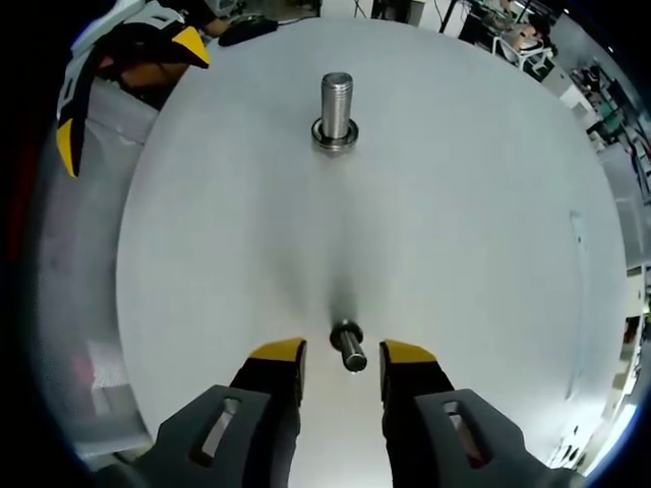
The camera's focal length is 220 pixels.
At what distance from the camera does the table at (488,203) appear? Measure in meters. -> 0.155 meters
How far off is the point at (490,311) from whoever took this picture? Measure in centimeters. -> 13.7 centimeters
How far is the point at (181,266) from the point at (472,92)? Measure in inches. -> 15.4 inches
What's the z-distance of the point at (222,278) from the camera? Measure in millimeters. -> 139 millimeters
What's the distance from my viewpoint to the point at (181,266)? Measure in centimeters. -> 14.0 centimeters
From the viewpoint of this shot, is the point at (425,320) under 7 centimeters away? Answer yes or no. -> no
